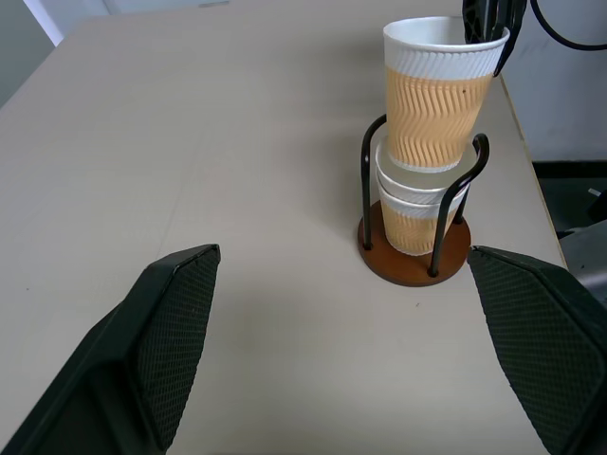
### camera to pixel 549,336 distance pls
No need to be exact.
The camera's distance to pixel 549,336 comes out to 7 centimetres.

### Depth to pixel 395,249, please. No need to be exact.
Along the camera's viewing axis, pixel 395,249 is 34 centimetres out.

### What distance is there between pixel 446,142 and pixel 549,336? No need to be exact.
A string stretched from pixel 446,142 to pixel 549,336 would measure 19 centimetres.

